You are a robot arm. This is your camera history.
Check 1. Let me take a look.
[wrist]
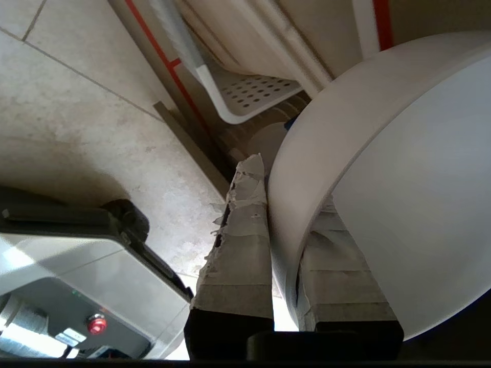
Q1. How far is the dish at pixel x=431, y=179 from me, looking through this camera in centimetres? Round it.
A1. Depth: 14 centimeters.

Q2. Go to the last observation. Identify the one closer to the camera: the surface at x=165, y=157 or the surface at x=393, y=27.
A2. That would be the surface at x=393, y=27.

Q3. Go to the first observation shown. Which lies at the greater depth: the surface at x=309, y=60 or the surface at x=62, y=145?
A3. The surface at x=62, y=145 is farther.

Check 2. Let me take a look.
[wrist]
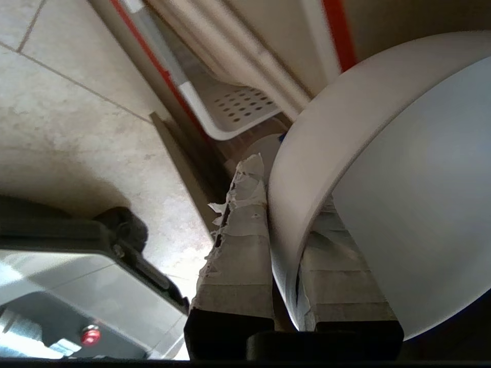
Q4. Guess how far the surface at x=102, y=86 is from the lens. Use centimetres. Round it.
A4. Depth: 58 centimeters.

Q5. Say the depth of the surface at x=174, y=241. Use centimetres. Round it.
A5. Approximately 81 centimeters.

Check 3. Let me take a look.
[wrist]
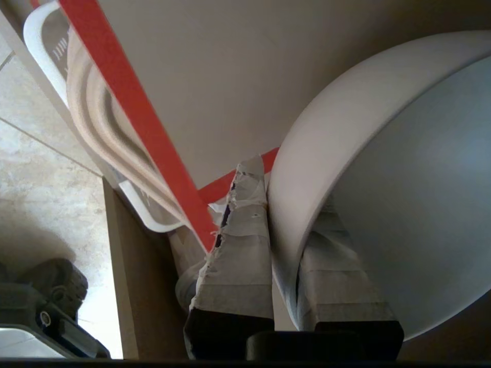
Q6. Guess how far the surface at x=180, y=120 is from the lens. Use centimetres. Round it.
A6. Its depth is about 12 centimeters.

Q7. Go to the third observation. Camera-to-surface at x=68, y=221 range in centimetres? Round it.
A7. I'd estimate 65 centimeters.

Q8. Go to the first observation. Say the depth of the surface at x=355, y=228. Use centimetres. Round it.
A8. The surface at x=355, y=228 sits about 15 centimeters away.

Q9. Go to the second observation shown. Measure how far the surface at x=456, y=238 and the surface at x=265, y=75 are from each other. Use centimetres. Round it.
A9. I'd say 17 centimeters.

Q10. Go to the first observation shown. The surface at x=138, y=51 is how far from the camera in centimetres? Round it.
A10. 47 centimeters or so.

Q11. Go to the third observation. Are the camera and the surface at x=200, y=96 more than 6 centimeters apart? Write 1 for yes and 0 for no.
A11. 1

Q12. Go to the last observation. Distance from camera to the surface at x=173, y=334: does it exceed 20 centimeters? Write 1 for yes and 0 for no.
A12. 1

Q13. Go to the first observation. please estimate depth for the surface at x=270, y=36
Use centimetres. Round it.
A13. Roughly 26 centimeters from the viewpoint.

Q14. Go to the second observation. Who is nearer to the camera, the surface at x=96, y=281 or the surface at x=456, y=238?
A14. Pretty sure it's the surface at x=456, y=238.

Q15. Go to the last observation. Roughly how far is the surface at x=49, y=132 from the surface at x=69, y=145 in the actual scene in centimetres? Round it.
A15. Approximately 4 centimeters.

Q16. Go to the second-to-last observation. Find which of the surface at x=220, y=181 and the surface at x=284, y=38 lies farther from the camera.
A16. The surface at x=220, y=181, I'd say.

